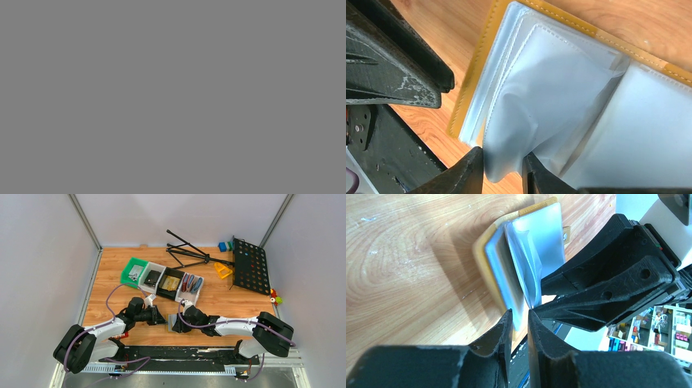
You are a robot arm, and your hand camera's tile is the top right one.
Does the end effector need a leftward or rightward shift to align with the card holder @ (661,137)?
Right.
